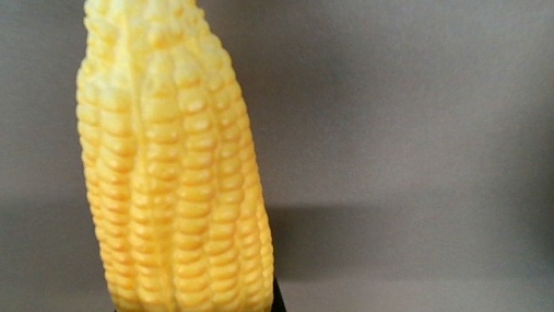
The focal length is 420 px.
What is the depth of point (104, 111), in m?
0.087
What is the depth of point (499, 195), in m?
0.145
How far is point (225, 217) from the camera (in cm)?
10.0
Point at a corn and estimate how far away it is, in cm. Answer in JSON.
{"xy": [169, 157], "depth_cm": 9.0}
